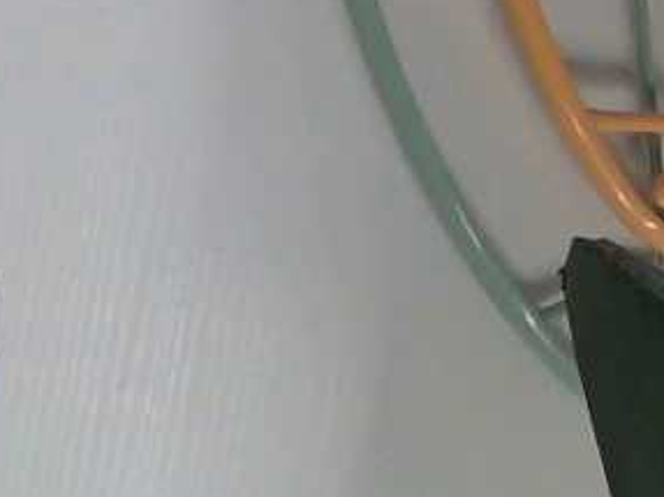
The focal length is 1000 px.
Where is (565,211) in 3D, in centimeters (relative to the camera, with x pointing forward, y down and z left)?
(32.3, -1.3, -7.4)

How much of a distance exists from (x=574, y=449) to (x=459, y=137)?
115 mm

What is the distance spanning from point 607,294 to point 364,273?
15.7 cm

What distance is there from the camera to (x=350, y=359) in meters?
0.290

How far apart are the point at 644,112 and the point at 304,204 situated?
0.396 ft

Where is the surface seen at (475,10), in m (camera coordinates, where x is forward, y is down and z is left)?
(0.294, -0.072, -0.043)

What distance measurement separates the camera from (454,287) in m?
0.306

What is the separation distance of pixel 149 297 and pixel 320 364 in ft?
0.183

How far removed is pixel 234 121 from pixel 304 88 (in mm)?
22

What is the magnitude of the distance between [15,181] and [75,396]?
0.057 m

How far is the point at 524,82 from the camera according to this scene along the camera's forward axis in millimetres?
307

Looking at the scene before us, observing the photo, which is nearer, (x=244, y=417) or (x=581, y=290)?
(x=581, y=290)

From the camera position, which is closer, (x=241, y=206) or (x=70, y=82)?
(x=70, y=82)

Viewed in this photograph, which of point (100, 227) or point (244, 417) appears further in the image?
point (244, 417)

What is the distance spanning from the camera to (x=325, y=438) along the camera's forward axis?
0.952ft

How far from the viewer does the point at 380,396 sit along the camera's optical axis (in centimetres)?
29.8

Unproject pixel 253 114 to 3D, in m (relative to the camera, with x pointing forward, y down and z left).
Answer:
(0.263, -0.036, 0.021)

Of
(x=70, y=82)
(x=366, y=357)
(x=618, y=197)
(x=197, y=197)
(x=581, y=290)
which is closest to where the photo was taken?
(x=581, y=290)

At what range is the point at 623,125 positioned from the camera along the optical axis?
31.4cm

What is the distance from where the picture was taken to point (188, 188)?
0.845 ft

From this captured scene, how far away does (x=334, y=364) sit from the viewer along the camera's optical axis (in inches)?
11.35

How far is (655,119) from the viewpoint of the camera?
32.0 cm

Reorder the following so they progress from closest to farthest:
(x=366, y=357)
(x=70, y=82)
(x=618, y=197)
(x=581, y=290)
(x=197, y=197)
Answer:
(x=581, y=290) < (x=70, y=82) < (x=197, y=197) < (x=366, y=357) < (x=618, y=197)
